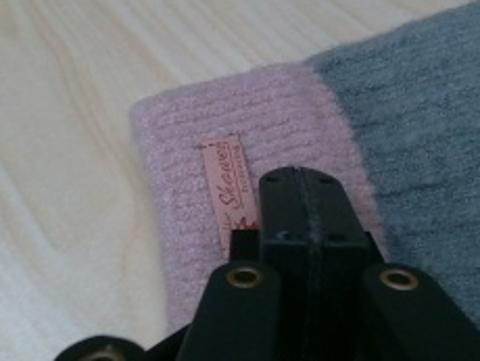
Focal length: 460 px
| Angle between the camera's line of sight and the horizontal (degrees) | 65 |
